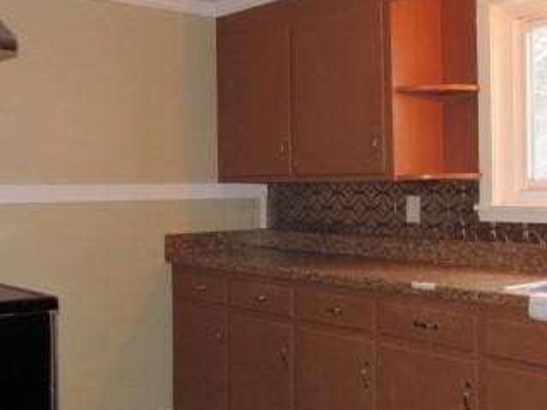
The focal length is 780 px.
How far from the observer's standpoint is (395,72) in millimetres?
3222

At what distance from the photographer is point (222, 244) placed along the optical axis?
4.09m

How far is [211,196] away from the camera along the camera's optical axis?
13.6 feet

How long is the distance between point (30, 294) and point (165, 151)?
1.58 meters

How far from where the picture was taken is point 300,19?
11.9 feet

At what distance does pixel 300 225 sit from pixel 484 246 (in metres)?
1.21

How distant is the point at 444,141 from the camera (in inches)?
134

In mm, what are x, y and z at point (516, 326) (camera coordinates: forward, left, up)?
(2393, -742, -370)

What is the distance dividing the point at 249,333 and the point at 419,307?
3.21 ft

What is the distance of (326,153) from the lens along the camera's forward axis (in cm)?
351

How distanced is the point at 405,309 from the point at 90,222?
1654 millimetres

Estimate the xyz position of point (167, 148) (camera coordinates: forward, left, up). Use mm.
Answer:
(3966, 539, 288)

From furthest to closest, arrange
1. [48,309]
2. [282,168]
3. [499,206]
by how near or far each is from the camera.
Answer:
[282,168]
[499,206]
[48,309]

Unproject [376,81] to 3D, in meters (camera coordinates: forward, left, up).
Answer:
(3.26, -0.43, 0.52)

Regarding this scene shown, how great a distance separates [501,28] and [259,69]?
3.95ft

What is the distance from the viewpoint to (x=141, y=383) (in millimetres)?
3862

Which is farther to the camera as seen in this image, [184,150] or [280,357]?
[184,150]

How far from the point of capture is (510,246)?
3050 millimetres

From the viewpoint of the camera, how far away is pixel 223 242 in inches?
161

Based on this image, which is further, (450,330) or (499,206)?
(499,206)

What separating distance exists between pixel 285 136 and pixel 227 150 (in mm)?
472

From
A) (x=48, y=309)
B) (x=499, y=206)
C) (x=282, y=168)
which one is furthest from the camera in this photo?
(x=282, y=168)

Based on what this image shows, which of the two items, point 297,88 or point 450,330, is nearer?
point 450,330
